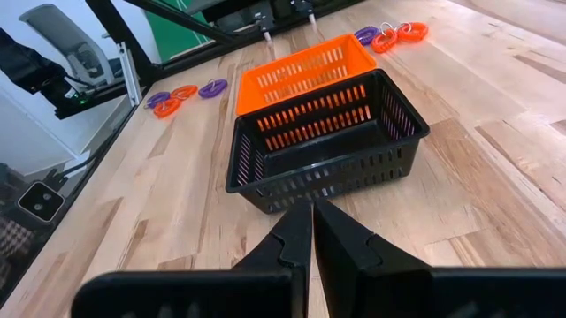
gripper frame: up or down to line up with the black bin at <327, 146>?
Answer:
Down.
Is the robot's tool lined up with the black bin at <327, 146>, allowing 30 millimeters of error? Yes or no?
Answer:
No.
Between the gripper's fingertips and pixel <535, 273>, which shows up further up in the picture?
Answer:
The gripper's fingertips.
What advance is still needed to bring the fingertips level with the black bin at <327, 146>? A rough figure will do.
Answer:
19 centimeters.
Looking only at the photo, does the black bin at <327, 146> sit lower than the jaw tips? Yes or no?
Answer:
No.
